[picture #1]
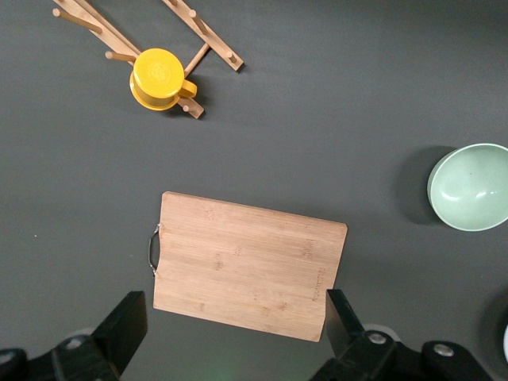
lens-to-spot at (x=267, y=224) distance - 541 mm.
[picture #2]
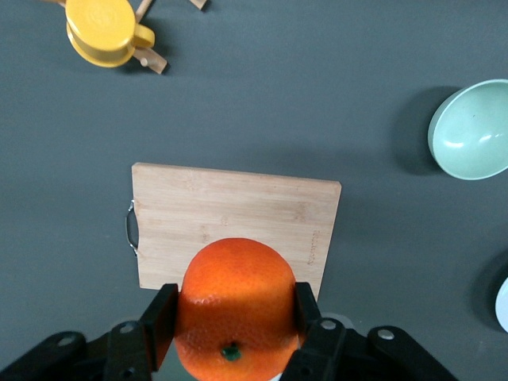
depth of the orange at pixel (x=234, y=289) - 138 mm.
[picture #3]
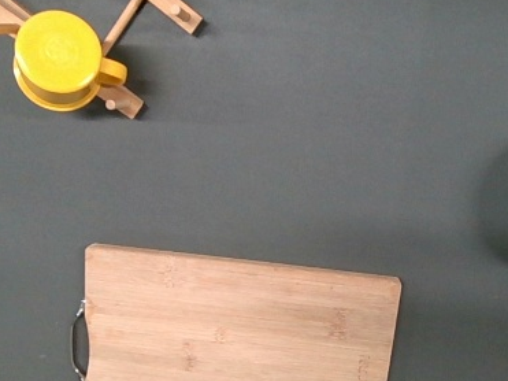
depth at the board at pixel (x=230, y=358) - 562 mm.
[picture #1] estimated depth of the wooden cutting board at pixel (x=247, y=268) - 564 mm.
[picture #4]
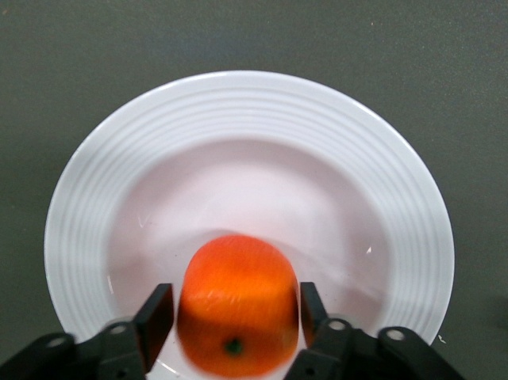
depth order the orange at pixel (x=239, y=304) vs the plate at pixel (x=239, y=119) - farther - The plate.
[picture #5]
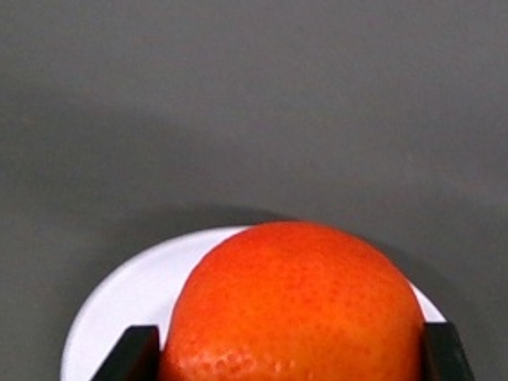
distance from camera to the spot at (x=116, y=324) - 384 mm.
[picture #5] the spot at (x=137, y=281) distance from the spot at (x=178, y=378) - 225 mm.
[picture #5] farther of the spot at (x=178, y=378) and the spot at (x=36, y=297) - The spot at (x=36, y=297).
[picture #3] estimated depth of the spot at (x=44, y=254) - 580 mm.
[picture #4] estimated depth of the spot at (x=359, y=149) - 156 mm.
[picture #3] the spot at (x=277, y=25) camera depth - 515 mm.
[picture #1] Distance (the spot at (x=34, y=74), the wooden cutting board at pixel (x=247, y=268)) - 511 mm.
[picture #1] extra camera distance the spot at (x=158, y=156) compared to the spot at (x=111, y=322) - 427 mm.
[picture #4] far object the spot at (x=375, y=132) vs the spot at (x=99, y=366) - The spot at (x=375, y=132).
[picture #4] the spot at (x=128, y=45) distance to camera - 169 mm.
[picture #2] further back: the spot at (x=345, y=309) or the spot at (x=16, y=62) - The spot at (x=345, y=309).
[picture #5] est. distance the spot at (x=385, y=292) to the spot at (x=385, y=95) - 201 mm.
